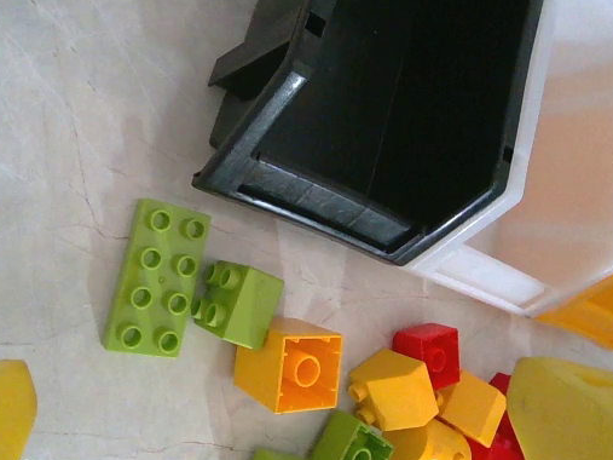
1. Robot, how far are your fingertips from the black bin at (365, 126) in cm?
Approx. 19.9 cm.
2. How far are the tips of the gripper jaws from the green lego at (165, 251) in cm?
Approx. 11.8 cm.
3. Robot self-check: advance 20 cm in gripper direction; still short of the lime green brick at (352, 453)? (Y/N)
N.
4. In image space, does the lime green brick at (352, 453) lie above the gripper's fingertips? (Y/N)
N.
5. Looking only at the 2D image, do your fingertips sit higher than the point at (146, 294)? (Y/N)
N.
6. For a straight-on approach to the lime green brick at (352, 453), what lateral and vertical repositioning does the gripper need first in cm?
4.3 cm to the right, then 14.5 cm down.
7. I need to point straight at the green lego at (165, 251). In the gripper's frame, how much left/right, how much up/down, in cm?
4.3 cm to the left, then 3.4 cm down.
